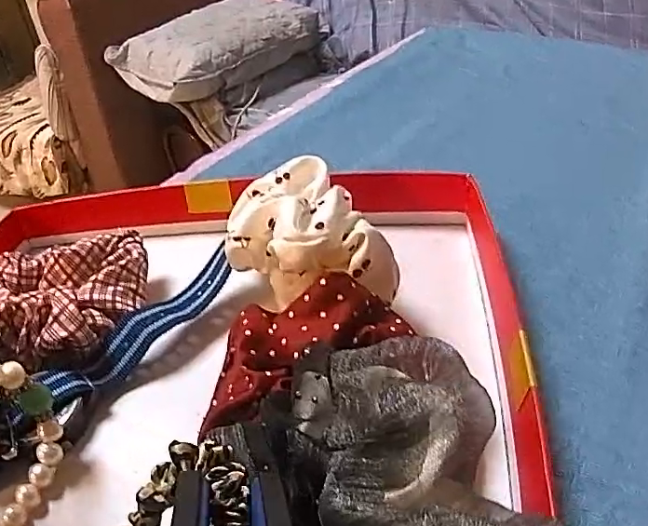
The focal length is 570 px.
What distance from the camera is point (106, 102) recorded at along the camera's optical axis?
5.386 feet

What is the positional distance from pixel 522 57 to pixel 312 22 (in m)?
1.39

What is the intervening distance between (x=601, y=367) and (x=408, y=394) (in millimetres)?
129

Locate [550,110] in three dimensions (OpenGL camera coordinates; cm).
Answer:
(17.7, 12.0, -40.6)

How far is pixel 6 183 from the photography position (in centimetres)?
222.7

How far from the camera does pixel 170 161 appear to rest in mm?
1880

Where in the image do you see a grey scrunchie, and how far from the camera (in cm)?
(406, 442), 10.1 cm

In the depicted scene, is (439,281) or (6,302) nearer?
(6,302)

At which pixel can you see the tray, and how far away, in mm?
(515,341), 184 mm

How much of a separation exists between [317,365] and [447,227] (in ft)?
0.54

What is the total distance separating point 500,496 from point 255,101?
1611 mm

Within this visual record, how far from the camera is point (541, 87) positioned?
451 mm

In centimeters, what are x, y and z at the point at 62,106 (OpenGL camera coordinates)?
(-83.6, 54.3, -170.9)

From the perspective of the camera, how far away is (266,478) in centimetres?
10.7

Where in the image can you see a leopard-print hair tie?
[224, 517]

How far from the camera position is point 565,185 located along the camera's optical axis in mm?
313

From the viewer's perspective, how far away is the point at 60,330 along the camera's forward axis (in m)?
0.20

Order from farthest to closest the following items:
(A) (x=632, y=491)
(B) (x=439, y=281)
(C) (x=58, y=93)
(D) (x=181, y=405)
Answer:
(C) (x=58, y=93)
(B) (x=439, y=281)
(D) (x=181, y=405)
(A) (x=632, y=491)

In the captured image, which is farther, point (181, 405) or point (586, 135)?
point (586, 135)

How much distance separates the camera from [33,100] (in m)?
2.45
